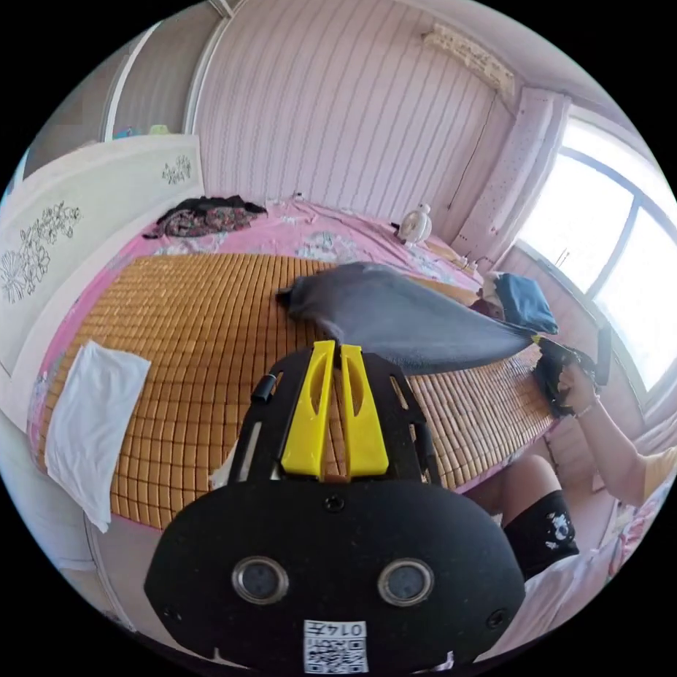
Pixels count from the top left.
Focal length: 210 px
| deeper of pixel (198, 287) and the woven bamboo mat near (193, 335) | pixel (198, 287) |
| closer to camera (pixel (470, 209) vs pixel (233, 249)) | pixel (233, 249) |
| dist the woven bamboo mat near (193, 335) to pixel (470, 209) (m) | 2.849 |
